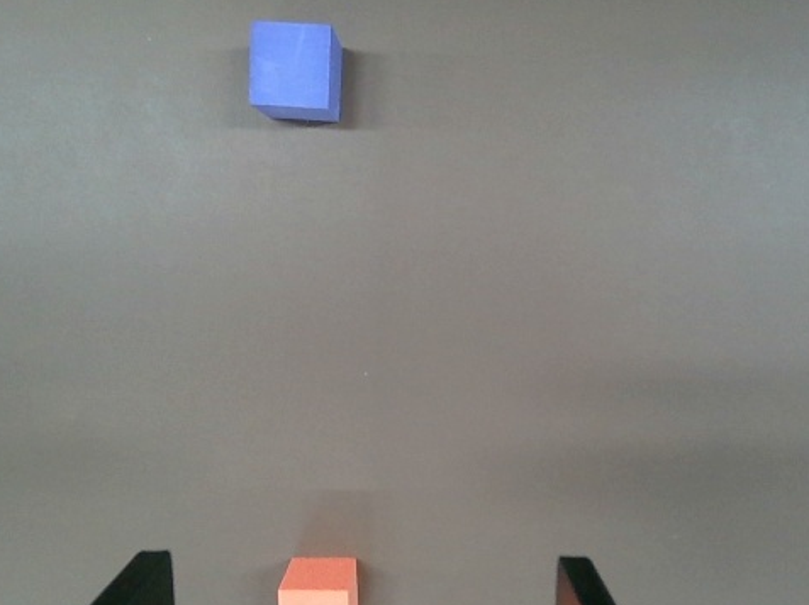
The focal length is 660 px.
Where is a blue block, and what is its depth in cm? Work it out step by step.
Pixel: (295, 58)
Endpoints: (249, 69), (339, 72)
Size in the image = √((339 - 249)² + (72 - 69)²) = 90 px
True size ≈ 6.7 cm
Depth = focal length × true size / size in the image = 660 × 6.7 / 90 = 49.1 cm
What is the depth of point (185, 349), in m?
0.58
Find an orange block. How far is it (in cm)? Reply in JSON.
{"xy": [318, 590], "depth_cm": 55.7}
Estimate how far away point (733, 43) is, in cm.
53.1
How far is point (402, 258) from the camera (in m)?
0.56
